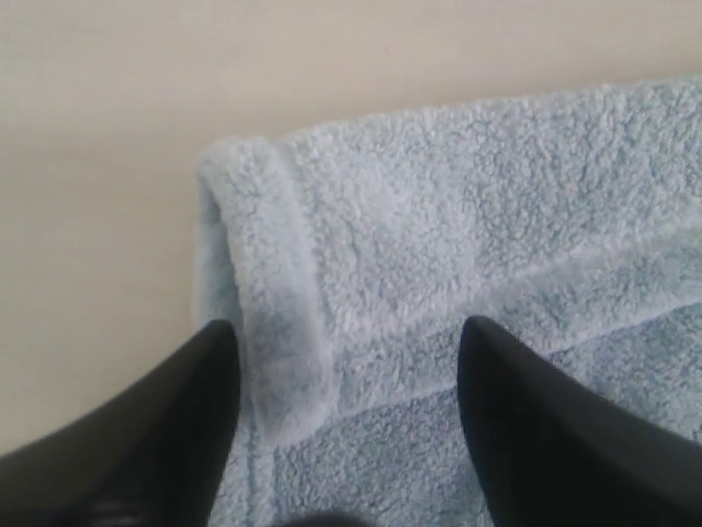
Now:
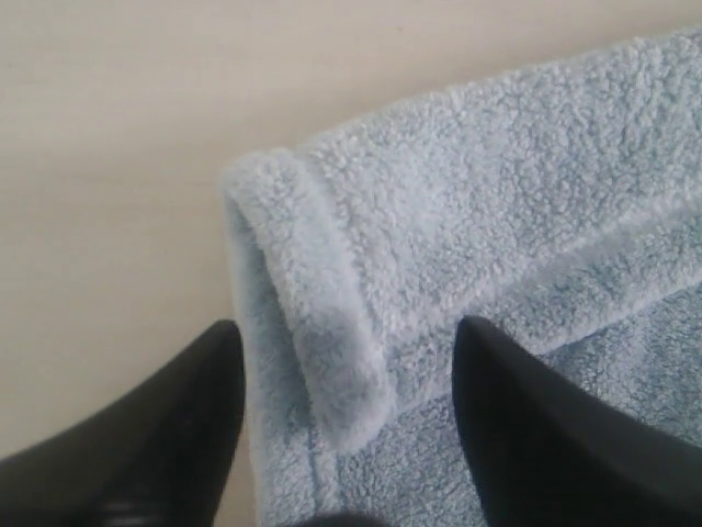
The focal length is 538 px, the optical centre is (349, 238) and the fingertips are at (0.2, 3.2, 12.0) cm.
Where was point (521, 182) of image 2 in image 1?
[482, 206]
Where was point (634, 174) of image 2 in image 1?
[589, 210]
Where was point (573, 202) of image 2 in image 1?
[529, 230]
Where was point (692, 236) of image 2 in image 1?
[638, 276]
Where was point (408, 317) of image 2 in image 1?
[363, 319]
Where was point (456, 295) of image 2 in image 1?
[413, 305]
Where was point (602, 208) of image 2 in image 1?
[556, 239]
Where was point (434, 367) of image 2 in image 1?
[382, 372]
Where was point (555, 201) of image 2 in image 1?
[512, 227]
